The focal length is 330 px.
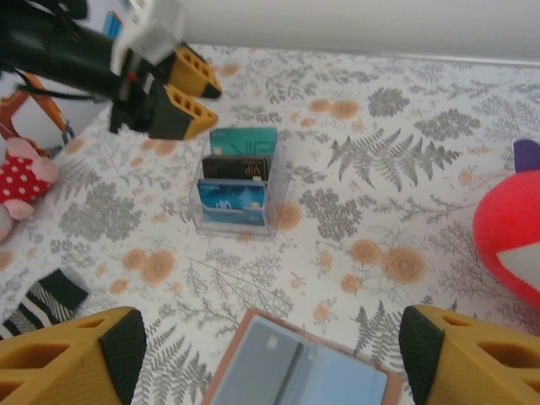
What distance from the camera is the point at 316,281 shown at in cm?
35.4

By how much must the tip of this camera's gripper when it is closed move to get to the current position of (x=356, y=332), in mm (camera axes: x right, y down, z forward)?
(81, 91, 222)

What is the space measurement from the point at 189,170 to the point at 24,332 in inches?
11.57

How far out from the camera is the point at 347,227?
1.247ft

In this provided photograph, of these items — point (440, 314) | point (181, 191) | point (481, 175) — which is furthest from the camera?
point (181, 191)

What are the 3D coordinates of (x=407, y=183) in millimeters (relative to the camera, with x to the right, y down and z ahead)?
(161, -22, 391)

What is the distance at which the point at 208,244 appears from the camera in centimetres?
42.0

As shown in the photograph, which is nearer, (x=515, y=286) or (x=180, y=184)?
(x=515, y=286)

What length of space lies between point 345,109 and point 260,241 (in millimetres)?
238

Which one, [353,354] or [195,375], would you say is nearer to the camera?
[353,354]

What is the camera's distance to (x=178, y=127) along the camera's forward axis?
1.063 feet

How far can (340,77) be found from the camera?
534mm

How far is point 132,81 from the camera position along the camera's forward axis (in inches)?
11.37

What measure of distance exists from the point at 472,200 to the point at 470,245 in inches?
2.15

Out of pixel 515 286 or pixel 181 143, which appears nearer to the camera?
pixel 515 286

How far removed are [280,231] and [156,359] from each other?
0.639ft

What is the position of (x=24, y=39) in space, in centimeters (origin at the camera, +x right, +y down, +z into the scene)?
(-19.5, -12.8, 26.1)

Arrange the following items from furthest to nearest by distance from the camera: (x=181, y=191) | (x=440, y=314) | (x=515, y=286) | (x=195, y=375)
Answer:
(x=181, y=191), (x=195, y=375), (x=515, y=286), (x=440, y=314)

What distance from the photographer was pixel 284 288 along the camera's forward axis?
35.9cm

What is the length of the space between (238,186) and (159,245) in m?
0.144

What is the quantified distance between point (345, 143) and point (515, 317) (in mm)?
269

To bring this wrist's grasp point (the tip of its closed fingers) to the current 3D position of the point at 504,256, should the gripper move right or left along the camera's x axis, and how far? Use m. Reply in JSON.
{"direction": "right", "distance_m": 0.174}

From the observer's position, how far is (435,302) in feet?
1.020

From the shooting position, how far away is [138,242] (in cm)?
45.4

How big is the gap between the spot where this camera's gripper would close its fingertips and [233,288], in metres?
0.293

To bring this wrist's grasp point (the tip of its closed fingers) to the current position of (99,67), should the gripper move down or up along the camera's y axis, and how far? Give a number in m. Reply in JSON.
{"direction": "up", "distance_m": 0.150}

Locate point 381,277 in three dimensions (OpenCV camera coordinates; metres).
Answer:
(0.113, 0.077, 0.338)
